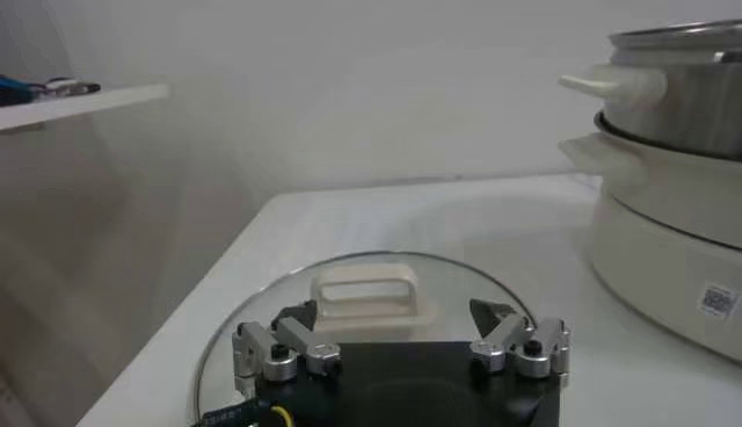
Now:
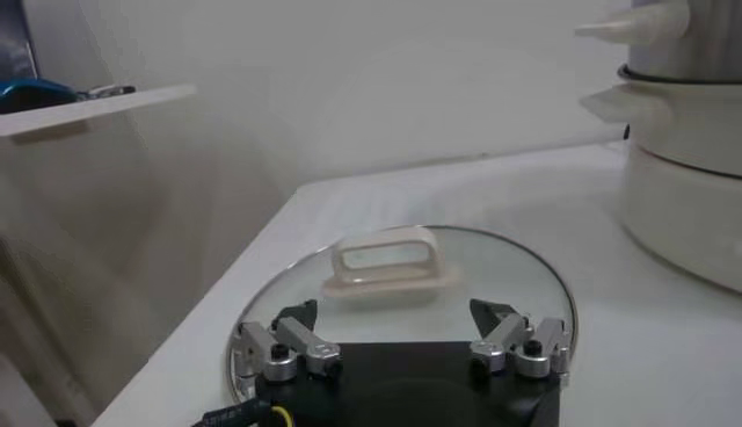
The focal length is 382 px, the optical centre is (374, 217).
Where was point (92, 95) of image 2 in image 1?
[50, 91]
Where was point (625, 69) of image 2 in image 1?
[601, 119]
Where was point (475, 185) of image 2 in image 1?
[450, 209]
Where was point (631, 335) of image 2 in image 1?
[598, 381]
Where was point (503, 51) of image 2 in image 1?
[483, 79]
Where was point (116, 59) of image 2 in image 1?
[81, 51]
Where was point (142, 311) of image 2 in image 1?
[93, 316]
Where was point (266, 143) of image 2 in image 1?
[239, 150]
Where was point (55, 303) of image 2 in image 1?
out of view
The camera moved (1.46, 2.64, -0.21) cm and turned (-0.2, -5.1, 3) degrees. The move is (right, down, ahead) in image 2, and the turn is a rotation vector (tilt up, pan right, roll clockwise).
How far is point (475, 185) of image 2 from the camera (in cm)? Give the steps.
In image 1: (450, 209)
Lens distortion: small
Corrected for the turn = (450, 209) rotated by (0.2, 5.1, -3) degrees = (486, 203)
Disparity in y = 203 - 185 = 18 px
Pixels from centre = 203 - 217 = -14 px
Depth = (focal length * move down - pixels from centre * move ahead) / disparity = (382 * 2.64 - (-14) * (-0.21)) / 18 = (1008.48 - 2.94) / 18 = 1005.54 / 18 = 55.9 cm
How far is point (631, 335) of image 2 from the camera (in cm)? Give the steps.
In image 1: (598, 381)
Lens distortion: small
Corrected for the turn = (598, 381) rotated by (0.2, 5.1, -3) degrees = (655, 376)
Disparity in y = 376 - 335 = 41 px
Pixels from centre = 376 - 217 = 159 px
Depth = (focal length * move down - pixels from centre * move ahead) / disparity = (382 * 2.64 - 159 * (-0.21)) / 41 = (1008.48 - (-33.39)) / 41 = 1041.87 / 41 = 25.4 cm
